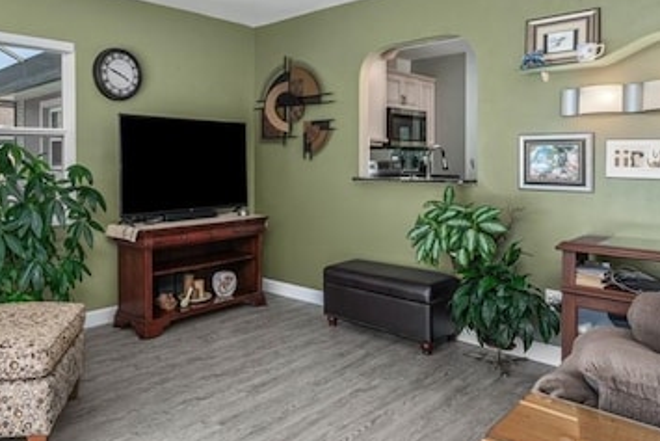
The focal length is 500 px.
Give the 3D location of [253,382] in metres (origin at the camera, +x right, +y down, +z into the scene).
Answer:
(-0.46, 0.92, 3.01)

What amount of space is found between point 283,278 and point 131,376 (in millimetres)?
2067

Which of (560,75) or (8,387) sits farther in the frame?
(560,75)

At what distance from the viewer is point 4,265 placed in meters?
2.80

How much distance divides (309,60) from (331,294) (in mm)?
2087

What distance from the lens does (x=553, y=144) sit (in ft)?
11.0

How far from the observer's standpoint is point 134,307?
366 centimetres

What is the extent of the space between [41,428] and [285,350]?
169 cm

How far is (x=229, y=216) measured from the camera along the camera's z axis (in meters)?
4.26

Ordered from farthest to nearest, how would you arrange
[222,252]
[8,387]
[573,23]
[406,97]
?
1. [406,97]
2. [222,252]
3. [573,23]
4. [8,387]

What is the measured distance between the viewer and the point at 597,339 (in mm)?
2065

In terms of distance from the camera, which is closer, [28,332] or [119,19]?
[28,332]

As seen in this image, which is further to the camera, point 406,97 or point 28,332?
point 406,97

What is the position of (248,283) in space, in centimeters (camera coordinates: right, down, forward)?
(-75, 54, 447)

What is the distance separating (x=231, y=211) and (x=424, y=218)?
1.82 metres

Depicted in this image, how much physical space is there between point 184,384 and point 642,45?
312cm

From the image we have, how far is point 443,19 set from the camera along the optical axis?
144 inches

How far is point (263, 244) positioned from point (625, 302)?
287cm

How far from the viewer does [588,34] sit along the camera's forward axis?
312cm

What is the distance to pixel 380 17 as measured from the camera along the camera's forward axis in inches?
157

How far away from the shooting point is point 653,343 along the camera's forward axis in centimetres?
220

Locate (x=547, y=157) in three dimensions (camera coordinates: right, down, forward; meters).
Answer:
(1.34, -0.42, 3.38)

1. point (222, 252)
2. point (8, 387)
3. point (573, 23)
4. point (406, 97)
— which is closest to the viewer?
point (8, 387)
